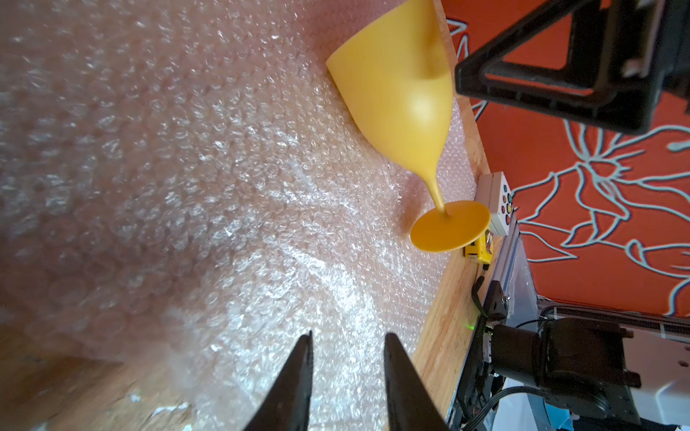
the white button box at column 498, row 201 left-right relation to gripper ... right
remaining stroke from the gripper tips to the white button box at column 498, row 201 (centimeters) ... 26.9
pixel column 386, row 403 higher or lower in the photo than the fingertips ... lower
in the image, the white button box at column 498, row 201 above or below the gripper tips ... above
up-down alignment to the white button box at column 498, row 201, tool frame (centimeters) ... down by 6.7
